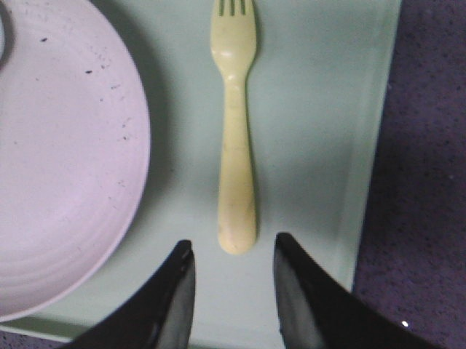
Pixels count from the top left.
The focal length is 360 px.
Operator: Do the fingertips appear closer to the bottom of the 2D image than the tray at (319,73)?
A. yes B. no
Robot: A.
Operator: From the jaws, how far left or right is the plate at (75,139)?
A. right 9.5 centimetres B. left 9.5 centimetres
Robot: B.
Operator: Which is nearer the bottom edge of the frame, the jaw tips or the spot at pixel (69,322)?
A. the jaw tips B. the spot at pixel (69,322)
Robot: B.
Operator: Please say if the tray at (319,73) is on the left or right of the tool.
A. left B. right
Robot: B.
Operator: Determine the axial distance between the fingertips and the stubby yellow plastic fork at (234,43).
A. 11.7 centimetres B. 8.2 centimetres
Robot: A.
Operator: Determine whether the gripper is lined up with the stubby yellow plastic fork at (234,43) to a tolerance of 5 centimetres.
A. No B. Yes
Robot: A.
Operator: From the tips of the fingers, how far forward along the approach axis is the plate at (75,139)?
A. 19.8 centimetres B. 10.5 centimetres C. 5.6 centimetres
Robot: B.
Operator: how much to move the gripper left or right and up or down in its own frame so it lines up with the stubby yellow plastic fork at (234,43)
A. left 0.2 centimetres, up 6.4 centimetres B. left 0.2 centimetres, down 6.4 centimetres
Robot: A.
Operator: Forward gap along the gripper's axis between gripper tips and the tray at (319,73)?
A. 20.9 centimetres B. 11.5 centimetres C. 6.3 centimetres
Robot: B.
